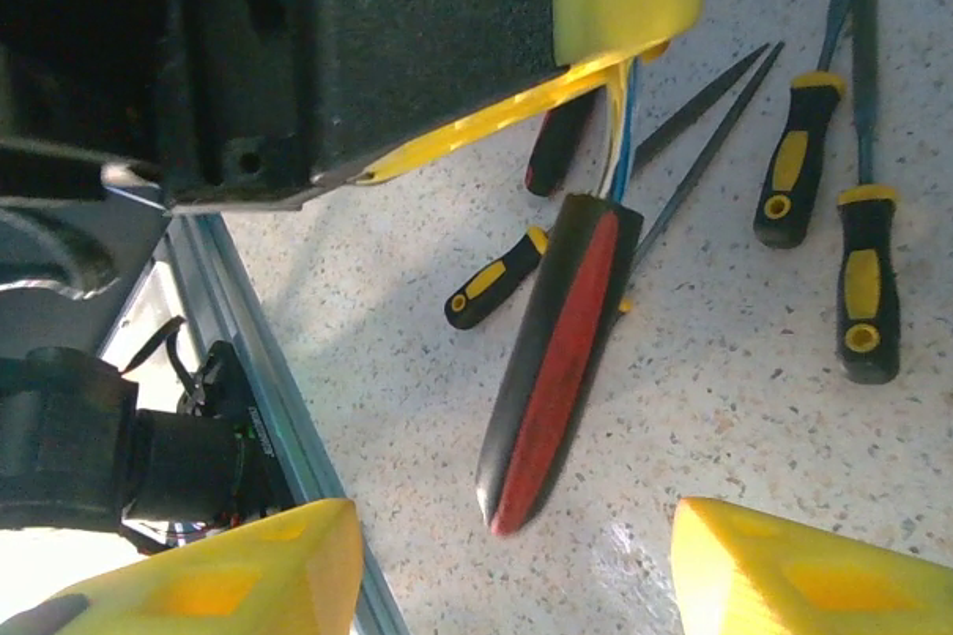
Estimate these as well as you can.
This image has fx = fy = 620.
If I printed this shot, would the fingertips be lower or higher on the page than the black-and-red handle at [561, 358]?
lower

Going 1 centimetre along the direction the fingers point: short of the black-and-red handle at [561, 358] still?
yes

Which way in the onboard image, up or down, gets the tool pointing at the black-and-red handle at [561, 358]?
up

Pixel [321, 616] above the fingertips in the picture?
no

